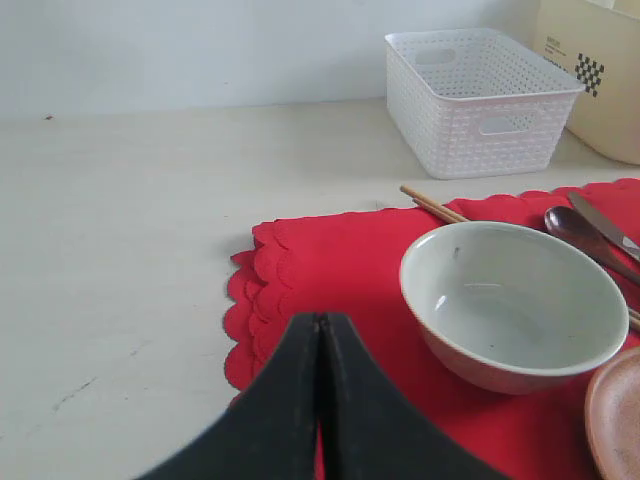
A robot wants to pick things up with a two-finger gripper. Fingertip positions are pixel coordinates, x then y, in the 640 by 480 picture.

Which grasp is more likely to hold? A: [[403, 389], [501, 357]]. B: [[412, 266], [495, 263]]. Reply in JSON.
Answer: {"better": "A", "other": "too_narrow"}

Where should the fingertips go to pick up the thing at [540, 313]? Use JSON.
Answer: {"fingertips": [[384, 257], [461, 309]]}

